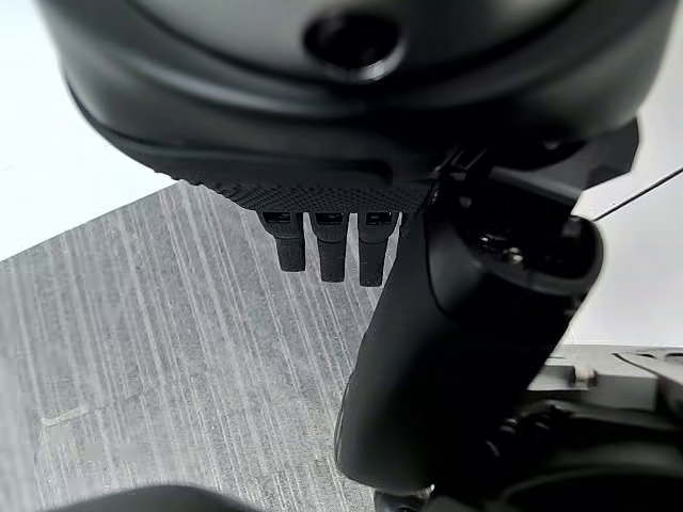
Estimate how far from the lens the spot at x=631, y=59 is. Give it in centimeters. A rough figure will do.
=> Maybe 6 centimeters.
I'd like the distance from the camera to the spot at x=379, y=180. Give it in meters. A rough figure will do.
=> Close to 0.07 meters.
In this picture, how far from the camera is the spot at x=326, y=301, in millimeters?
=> The spot at x=326, y=301 sits about 619 millimeters away.
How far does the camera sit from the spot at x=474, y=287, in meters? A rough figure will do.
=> Roughly 0.06 meters from the viewpoint.
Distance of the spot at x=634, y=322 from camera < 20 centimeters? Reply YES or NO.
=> NO
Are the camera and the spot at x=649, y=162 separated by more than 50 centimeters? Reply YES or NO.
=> NO
